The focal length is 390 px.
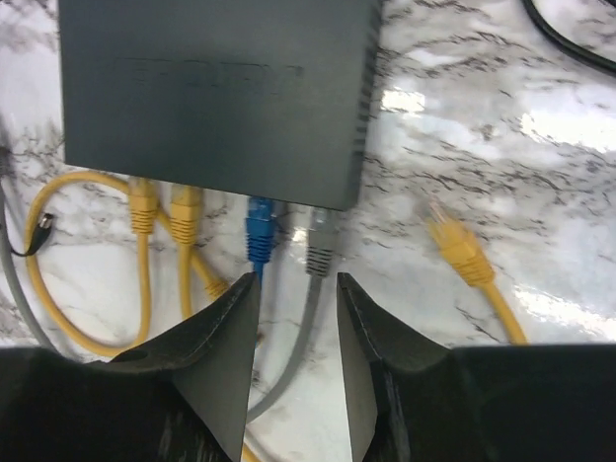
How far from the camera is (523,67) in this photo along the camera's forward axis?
0.15m

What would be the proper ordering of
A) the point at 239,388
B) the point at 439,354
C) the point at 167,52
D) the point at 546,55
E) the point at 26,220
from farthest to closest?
the point at 26,220 → the point at 167,52 → the point at 546,55 → the point at 239,388 → the point at 439,354

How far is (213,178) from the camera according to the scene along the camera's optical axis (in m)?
0.18

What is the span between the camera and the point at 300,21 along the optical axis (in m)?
0.15

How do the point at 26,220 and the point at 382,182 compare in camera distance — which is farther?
the point at 26,220

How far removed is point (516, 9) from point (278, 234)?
0.14 metres

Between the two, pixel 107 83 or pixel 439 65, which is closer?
pixel 439 65

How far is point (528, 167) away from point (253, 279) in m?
0.12

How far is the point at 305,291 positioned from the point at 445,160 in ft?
0.31

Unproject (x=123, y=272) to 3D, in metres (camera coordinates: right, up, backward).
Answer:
(-0.117, -0.027, -0.246)

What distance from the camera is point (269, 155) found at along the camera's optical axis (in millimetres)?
166

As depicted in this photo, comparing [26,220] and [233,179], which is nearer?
[233,179]

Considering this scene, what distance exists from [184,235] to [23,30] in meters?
0.17

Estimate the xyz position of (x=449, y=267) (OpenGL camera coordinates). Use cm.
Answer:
(6.4, -1.6, -17.3)

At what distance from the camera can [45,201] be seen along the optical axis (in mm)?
258

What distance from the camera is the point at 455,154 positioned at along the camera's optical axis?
163 mm

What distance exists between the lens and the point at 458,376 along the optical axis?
0.116 feet

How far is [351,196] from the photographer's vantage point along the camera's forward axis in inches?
6.43

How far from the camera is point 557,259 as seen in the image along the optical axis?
0.516ft

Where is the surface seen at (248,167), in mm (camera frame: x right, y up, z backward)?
(-26, 28, -170)

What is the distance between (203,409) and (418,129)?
138mm

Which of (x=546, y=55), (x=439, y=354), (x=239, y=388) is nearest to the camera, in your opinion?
(x=439, y=354)

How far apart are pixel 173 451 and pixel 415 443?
0.04 meters
